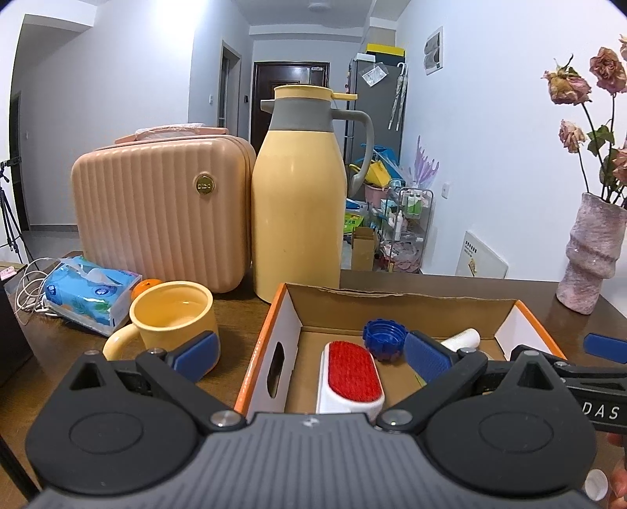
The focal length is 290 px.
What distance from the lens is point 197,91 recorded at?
2249mm

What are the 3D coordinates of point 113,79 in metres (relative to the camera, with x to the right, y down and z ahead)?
(-1.948, -1.777, 1.946)

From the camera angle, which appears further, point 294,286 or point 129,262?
point 129,262

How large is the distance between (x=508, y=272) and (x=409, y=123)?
6.254ft

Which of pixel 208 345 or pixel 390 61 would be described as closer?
pixel 208 345

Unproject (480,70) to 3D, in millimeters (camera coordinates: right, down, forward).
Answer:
(870, -993, 1094)

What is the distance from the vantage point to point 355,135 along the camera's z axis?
264.6 cm

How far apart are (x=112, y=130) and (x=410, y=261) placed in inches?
117.53

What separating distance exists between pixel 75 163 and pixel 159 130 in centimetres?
15.3

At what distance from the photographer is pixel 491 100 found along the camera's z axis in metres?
1.057

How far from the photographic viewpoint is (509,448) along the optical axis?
4.1 cm

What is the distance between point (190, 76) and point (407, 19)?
2.221 metres

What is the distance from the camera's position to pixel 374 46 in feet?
7.794

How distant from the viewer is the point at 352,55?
3.575 metres

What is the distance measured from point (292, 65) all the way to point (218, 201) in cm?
442.9

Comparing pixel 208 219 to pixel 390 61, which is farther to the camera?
pixel 390 61

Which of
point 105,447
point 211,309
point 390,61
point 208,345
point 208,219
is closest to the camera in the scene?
point 105,447

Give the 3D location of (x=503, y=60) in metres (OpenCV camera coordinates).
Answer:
(0.861, -0.904, 0.871)

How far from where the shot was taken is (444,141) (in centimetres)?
165.9

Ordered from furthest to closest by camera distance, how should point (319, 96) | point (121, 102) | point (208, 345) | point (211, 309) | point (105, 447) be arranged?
1. point (121, 102)
2. point (319, 96)
3. point (211, 309)
4. point (208, 345)
5. point (105, 447)

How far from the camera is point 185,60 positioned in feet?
6.367

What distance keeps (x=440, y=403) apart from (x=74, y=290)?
16.48 inches

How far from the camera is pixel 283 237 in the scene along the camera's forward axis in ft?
1.280
